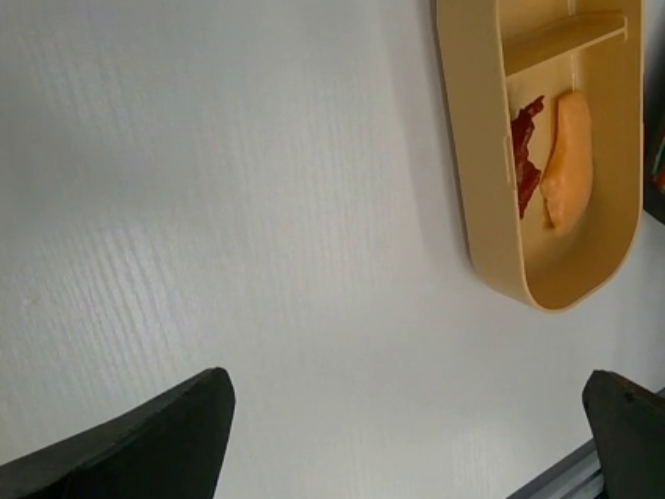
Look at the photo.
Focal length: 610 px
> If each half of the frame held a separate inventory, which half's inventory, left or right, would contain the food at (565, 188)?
Right
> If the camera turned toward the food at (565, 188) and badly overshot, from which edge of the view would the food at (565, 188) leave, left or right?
Left
